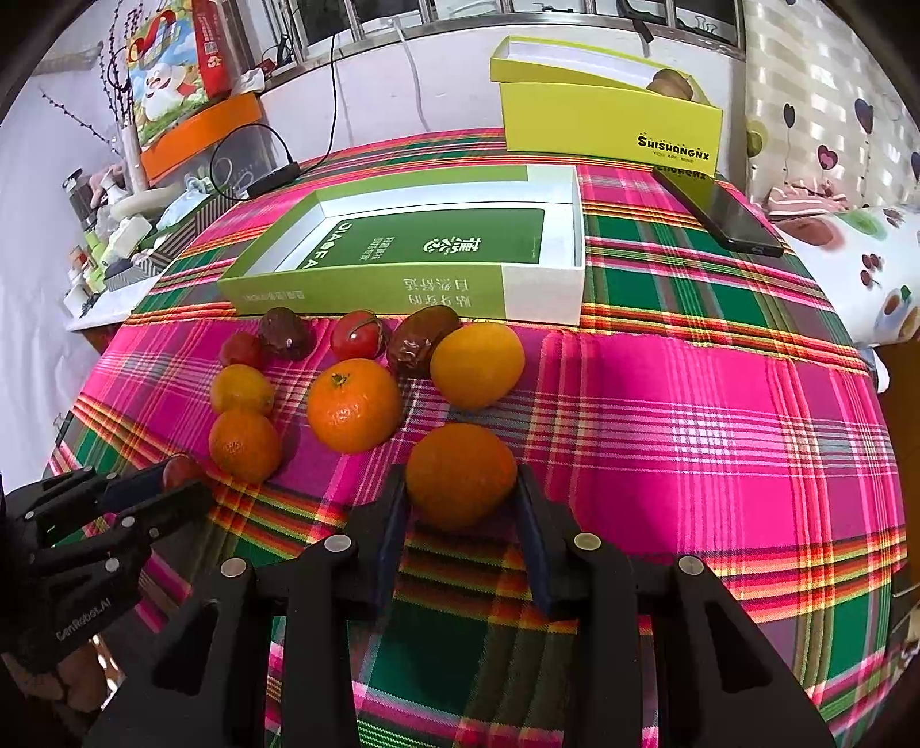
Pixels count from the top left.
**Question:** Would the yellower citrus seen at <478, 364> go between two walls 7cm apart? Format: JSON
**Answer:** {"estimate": true}

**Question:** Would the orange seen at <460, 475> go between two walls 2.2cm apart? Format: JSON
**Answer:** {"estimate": false}

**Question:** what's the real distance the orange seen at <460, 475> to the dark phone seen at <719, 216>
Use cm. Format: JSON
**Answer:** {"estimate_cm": 30.3}

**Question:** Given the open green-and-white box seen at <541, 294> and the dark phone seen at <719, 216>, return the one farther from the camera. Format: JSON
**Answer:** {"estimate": "dark phone"}

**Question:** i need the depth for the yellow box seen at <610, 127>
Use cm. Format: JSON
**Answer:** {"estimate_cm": 30.3}

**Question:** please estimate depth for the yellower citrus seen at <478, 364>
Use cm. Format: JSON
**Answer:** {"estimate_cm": 13.5}

